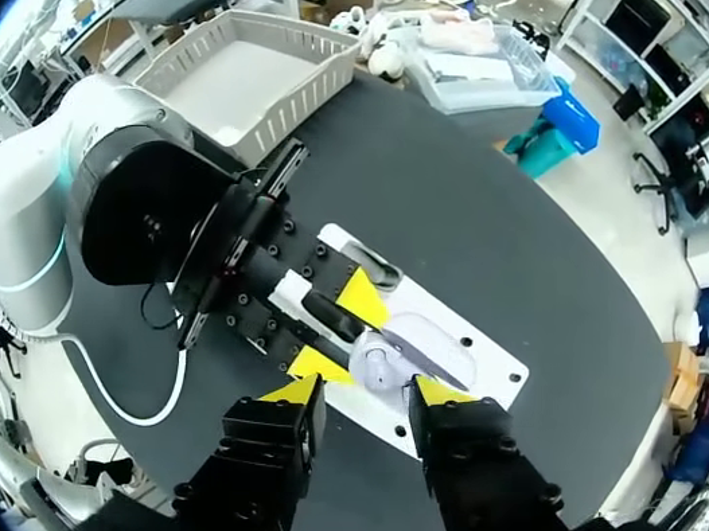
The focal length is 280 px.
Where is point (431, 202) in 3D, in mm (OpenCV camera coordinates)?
(93, -77, 331)

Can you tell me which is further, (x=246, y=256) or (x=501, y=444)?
(x=246, y=256)

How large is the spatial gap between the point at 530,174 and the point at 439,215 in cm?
118.5

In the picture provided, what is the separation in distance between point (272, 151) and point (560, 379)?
492 mm

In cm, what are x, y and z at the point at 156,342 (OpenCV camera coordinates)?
(-25.8, 9.7, 29.3)

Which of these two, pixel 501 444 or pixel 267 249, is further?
pixel 267 249

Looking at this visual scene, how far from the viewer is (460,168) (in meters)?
0.342

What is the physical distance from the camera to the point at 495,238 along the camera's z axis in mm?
321

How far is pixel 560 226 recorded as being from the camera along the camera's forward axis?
32.6cm

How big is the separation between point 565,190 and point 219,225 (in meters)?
1.660

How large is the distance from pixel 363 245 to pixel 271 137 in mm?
186

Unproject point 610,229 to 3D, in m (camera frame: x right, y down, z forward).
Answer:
(1.485, -0.223, 1.147)

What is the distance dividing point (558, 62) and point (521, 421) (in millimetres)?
1652

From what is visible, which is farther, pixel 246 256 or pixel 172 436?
pixel 172 436

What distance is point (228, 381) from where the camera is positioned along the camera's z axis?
285 mm

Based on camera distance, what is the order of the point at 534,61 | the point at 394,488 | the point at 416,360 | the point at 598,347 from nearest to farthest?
the point at 416,360, the point at 394,488, the point at 598,347, the point at 534,61

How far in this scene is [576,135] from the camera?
821mm

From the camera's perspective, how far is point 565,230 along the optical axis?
1.065ft

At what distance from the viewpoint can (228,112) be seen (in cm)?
37.0

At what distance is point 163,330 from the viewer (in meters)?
0.297

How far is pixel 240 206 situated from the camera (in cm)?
12.8

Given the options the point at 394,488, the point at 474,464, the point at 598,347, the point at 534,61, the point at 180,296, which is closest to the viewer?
the point at 474,464

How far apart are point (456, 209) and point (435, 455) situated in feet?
1.007
